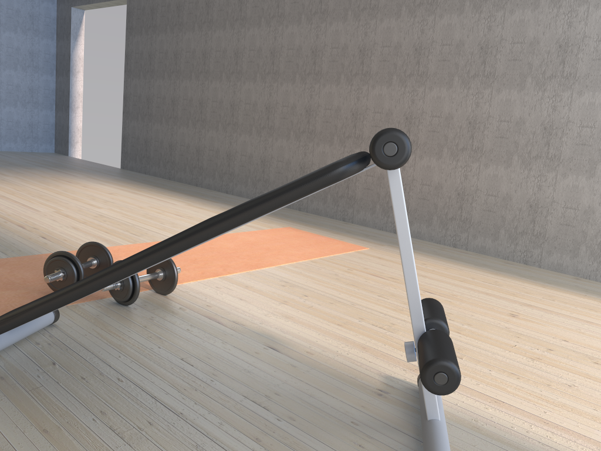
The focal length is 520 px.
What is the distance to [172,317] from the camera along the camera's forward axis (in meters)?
1.92

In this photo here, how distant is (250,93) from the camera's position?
5.01m

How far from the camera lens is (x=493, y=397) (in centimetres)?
156

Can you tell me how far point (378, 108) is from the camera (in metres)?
4.09

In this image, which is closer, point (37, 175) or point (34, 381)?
point (34, 381)

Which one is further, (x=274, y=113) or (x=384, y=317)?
(x=274, y=113)

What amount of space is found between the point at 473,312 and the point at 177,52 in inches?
181

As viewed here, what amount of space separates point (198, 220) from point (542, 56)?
2.55 m

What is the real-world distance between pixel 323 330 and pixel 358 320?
199mm

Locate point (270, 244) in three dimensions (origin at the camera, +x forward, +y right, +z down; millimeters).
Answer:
(3252, -189, 119)

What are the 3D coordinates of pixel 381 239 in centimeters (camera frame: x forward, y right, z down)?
(380, 59, 10)

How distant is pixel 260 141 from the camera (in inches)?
196

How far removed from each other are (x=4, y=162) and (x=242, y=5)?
3.36m

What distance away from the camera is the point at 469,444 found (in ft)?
4.26

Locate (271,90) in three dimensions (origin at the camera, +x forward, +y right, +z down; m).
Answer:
(4.83, -0.27, -1.26)

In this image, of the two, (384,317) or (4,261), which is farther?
(4,261)

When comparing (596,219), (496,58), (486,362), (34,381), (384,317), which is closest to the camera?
(34,381)

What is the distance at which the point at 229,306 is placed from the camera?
6.89ft

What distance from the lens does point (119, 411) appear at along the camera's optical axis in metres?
1.29

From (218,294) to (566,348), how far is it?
1.41m

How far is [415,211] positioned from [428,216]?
0.12 metres

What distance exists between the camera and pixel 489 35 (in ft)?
11.4

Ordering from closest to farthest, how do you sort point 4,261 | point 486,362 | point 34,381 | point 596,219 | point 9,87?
point 34,381
point 486,362
point 4,261
point 596,219
point 9,87
